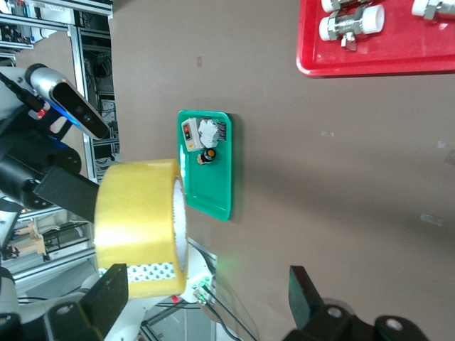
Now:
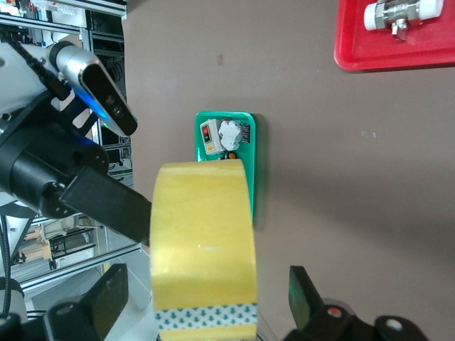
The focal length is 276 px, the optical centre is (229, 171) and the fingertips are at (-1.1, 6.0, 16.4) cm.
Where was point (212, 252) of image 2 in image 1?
[139, 227]
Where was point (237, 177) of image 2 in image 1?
[164, 171]
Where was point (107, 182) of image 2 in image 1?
[73, 178]
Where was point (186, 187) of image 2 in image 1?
[125, 180]
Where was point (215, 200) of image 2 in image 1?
[145, 189]
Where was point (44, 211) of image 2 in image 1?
[25, 203]
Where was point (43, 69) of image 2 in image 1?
[19, 88]
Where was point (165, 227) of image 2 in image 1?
[106, 210]
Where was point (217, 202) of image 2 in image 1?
[146, 191]
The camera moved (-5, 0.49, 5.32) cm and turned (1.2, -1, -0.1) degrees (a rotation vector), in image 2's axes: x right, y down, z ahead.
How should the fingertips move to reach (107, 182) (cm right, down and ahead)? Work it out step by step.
Match in image 1: (73, 178)
Lens distortion: small
Corrected for the turn = (73, 178) rotated by (-1.2, 1, 0.1) degrees = (79, 183)
Disparity in x = 79 − 107 = -28 px
Pixels from centre = 79 − 229 = -150 px
Depth = (focal length × move right − pixels from centre × move ahead) ÷ disparity = (276 × (-5) − (-150) × 5.32) ÷ (-28) = (-1380 − (-798)) ÷ (-28) = -582 ÷ (-28) = 20.8 cm
Right of the camera = (x − centre x) × depth ÷ focal length = (107 − 229) × 20.8 ÷ 276 = -9.2 cm
Down from the camera = (y − centre y) × depth ÷ focal length = (182 − 171) × 20.8 ÷ 276 = 0.8 cm
From the fingertips = (right, down, depth) − fingertips = (-9.2, 0.8, 20.8) − (-1.1, 6.0, 16.4) = (-8.1, -5.2, 4.4) cm
Would the fingertips close on that exact spot? no
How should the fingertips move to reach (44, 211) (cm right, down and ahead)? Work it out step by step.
Match in image 1: (25, 203)
Lens distortion: small, but the parallax is too slight for a reliable depth
Depth ≈ 23.4 cm
Right of the camera ≈ -15.9 cm
Down from the camera ≈ 3.4 cm
From the fingertips = (right, down, depth) − fingertips = (-15.9, 3.4, 23.4) − (-1.1, 6.0, 16.4) = (-14.8, -2.6, 7.0) cm
Would the fingertips close on that exact spot? no
